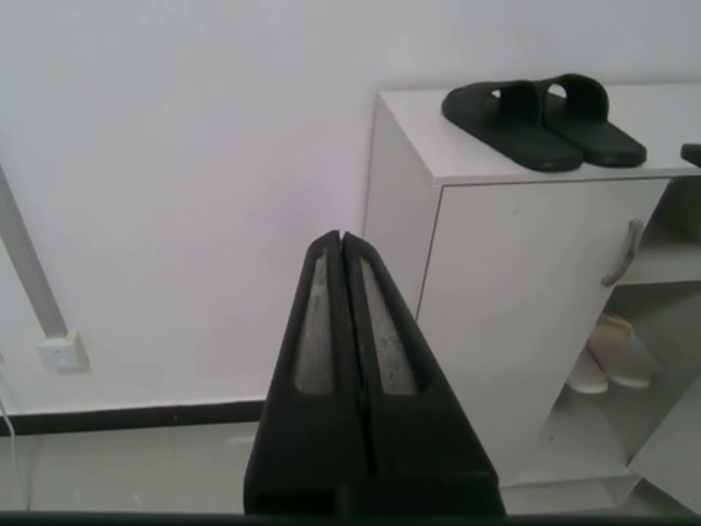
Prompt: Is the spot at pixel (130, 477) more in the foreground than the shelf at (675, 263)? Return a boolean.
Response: false

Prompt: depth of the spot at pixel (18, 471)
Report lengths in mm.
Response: ~901 millimetres

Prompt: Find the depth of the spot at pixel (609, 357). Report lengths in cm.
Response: ~84.0 centimetres

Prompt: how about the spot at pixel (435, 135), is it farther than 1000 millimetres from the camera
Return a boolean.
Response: false

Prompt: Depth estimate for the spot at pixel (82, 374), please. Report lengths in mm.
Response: ~890 millimetres

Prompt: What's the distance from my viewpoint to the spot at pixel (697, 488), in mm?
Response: ~831 millimetres

